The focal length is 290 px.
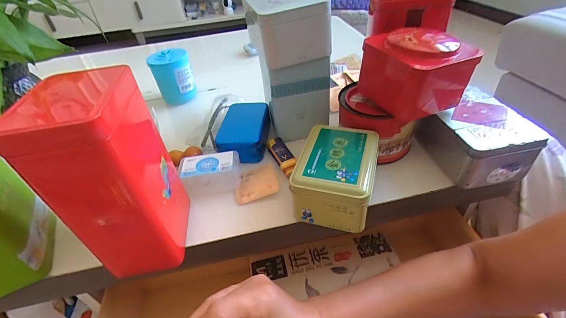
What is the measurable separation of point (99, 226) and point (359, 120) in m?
0.28

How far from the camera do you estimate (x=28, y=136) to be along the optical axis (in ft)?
0.59

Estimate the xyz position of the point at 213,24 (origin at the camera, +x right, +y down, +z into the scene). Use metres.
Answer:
(-0.538, -1.043, 2.231)

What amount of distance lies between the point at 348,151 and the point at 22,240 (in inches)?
13.28

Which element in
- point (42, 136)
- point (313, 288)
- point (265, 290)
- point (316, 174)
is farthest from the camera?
point (313, 288)

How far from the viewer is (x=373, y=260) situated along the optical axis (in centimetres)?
45.6

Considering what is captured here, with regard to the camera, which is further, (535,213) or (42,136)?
(535,213)

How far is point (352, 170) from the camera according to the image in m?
0.29

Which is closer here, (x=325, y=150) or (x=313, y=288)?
(x=325, y=150)

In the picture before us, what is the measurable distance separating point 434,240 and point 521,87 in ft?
2.42

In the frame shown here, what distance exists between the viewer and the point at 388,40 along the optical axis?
1.076ft

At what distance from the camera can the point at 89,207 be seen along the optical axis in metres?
0.23

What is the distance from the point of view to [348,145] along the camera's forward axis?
0.32m

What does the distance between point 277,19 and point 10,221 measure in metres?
0.33

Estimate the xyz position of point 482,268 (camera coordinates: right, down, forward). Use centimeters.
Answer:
(20.2, 11.1, 29.1)

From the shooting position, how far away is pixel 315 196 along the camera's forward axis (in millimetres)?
287

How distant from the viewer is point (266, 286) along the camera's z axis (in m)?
0.25

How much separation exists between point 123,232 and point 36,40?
0.34 metres

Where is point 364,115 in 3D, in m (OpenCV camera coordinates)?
(0.097, -0.052, 0.341)

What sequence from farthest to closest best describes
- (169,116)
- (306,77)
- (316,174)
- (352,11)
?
(352,11)
(169,116)
(306,77)
(316,174)

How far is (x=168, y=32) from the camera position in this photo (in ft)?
6.86

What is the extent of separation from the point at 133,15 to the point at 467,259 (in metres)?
2.17

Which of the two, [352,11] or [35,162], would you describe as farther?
[352,11]
